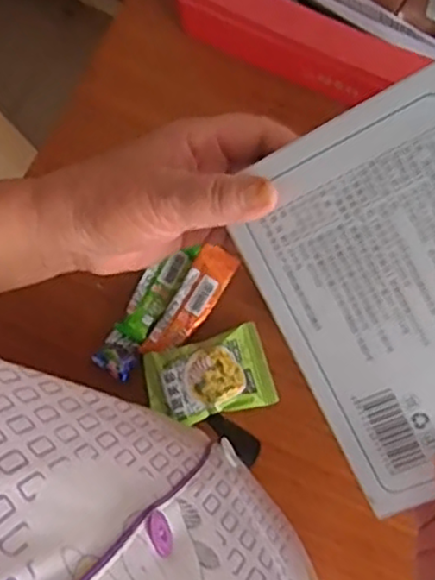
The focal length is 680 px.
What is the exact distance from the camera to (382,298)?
0.307 metres

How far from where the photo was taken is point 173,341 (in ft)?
1.779

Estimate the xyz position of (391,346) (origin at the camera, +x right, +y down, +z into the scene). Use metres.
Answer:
(0.080, 0.026, 0.310)

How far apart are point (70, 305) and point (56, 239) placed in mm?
242

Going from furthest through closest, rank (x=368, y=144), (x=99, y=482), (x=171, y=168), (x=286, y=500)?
(x=286, y=500), (x=171, y=168), (x=368, y=144), (x=99, y=482)

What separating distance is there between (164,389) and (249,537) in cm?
23.4

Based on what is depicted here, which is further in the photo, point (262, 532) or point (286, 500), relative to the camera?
point (286, 500)

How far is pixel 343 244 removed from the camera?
30.7 cm

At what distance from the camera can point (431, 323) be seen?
0.303m

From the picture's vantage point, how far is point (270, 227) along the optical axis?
0.318 m

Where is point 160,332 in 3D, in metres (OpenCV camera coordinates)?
(-0.045, 0.033, 0.547)

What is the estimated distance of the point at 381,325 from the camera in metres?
0.309

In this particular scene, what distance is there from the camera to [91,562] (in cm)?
22.6

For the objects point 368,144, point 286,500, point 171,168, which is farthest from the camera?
point 286,500

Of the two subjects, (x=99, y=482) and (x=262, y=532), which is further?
(x=262, y=532)

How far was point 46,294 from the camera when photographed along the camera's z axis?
1.848 feet

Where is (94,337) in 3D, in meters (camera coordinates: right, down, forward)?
(-0.101, 0.039, 0.574)

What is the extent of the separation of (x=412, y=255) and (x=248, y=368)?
257 mm

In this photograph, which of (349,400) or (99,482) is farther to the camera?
(349,400)

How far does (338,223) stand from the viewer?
12.05 inches

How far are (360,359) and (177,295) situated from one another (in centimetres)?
25.5

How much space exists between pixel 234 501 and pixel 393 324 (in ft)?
0.362

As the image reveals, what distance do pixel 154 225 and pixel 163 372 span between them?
9.10 inches
